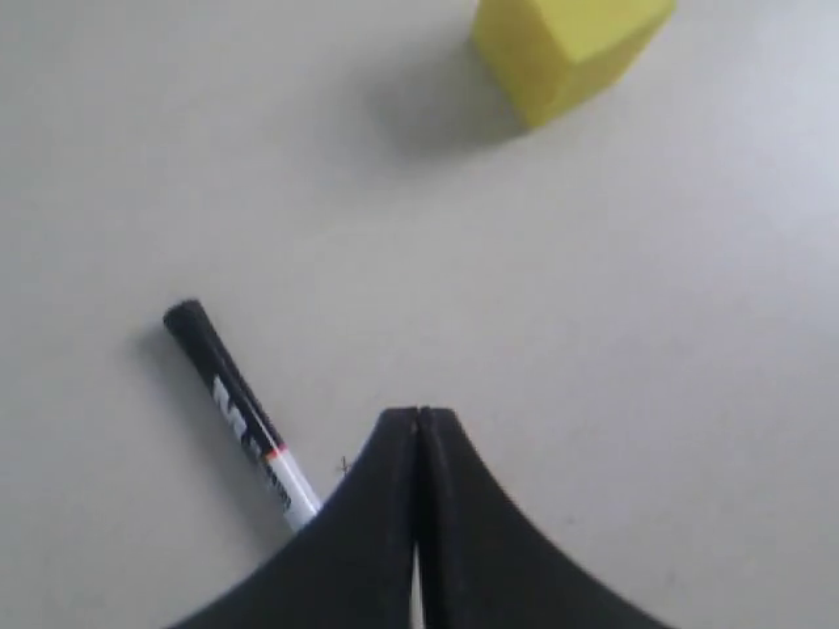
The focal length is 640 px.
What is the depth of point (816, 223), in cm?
33.7
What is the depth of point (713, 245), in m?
0.328
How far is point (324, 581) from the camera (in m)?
0.066
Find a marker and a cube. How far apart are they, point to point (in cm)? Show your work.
Marker: at (243, 413), depth ≈ 27.1 cm
Cube: at (566, 45), depth ≈ 27.1 cm
Offset in the image plane ≈ 20.5 cm
Depth offset = 27.1 - 27.1 = 0.0 cm
Straight-line distance = √(offset in the image plane² + depth offset²) = √(20.5² + 0.0²) = 20.5 cm
